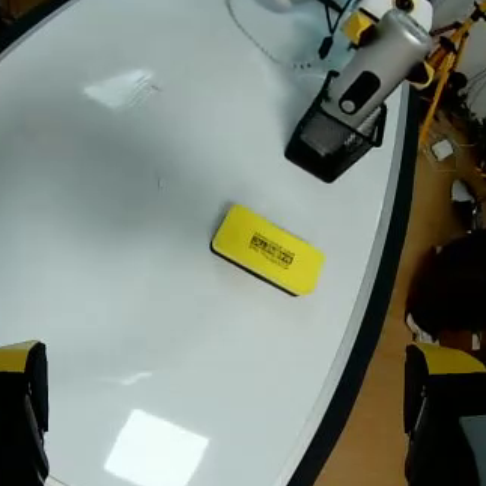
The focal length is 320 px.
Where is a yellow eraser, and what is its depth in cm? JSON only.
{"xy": [246, 238], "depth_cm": 30.2}
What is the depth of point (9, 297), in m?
0.246
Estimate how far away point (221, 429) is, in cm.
25.3
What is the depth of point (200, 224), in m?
0.320
